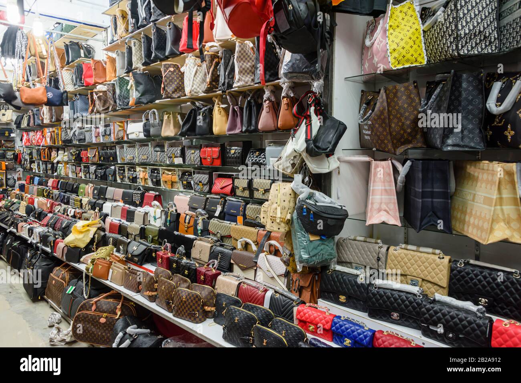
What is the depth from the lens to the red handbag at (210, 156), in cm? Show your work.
Opposite edges: (199, 155), (221, 155)
Actual size parallel to the image plane ≈ 26.6 cm
Size in the image = 221 - 199 = 22 px
Focal length ≈ 340 px
Depth = focal length × actual size / size in the image = 340 × 26.6 / 22 = 411.1 cm
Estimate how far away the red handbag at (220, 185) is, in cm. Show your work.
Opposite edges: (211, 189), (233, 189)
Actual size parallel to the image plane ≈ 26.0 cm
Size in the image = 233 - 211 = 22 px
Depth = focal length × actual size / size in the image = 340 × 26.0 / 22 = 401.8 cm
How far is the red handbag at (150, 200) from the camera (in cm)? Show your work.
Opposite edges: (143, 199), (161, 199)
Actual size parallel to the image plane ≈ 29.2 cm
Size in the image = 161 - 143 = 18 px
Depth = focal length × actual size / size in the image = 340 × 29.2 / 18 = 551.6 cm
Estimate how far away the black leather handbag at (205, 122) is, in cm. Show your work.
Opposite edges: (203, 107), (203, 136)
Actual size parallel to the image plane ≈ 34.9 cm
Size in the image = 136 - 107 = 29 px
Depth = focal length × actual size / size in the image = 340 × 34.9 / 29 = 409.2 cm
